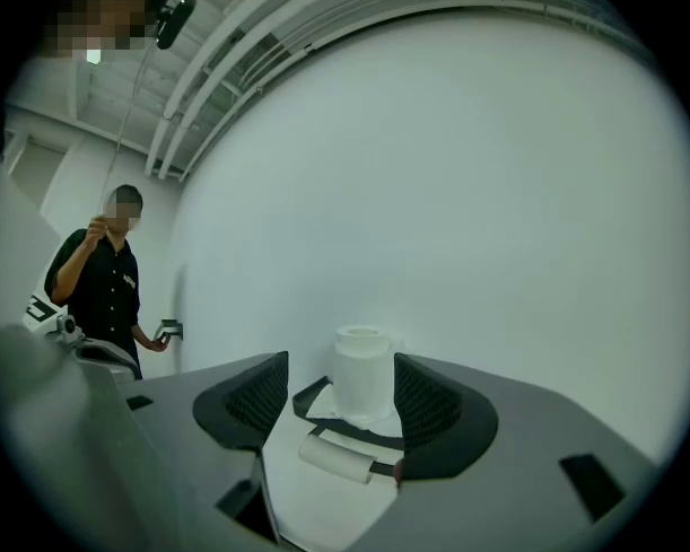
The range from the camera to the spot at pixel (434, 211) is 0.208 metres.
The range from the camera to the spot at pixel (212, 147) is 1.033 metres.
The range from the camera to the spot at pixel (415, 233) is 0.219 metres.
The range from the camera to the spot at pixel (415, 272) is 0.214 metres.
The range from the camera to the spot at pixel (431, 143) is 0.215 metres.
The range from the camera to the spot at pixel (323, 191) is 0.309 metres.
